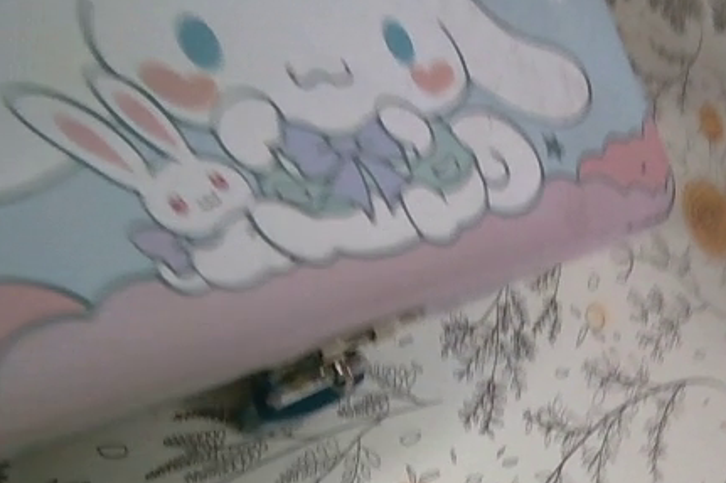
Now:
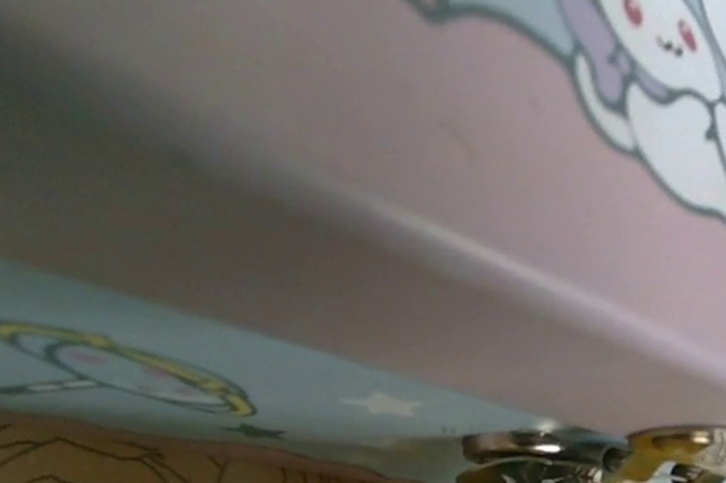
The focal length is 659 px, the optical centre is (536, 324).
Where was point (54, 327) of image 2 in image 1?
out of view
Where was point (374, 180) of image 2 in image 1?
out of view
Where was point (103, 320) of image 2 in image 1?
out of view
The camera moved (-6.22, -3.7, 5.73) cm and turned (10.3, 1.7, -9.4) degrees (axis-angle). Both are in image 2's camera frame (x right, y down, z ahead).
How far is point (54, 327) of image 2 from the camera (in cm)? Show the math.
Match in image 1: out of view, so can't triangulate
Depth ~ 4.7 cm
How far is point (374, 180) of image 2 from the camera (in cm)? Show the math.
Match in image 1: out of view, so can't triangulate
Depth ~ 3.4 cm
